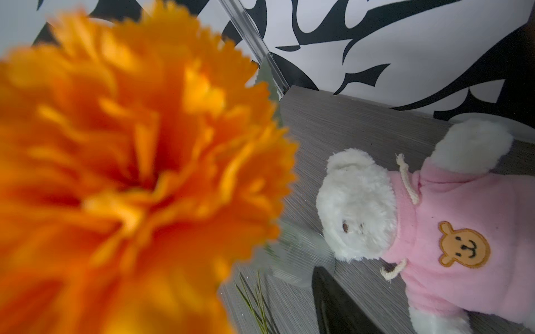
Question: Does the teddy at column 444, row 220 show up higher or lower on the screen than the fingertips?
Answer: Higher.

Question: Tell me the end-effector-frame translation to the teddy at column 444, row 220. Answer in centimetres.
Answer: right: 17; down: 3; forward: 8

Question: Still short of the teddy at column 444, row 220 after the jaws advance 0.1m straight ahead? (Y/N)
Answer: N.

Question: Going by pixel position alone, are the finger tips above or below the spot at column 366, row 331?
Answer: Above.

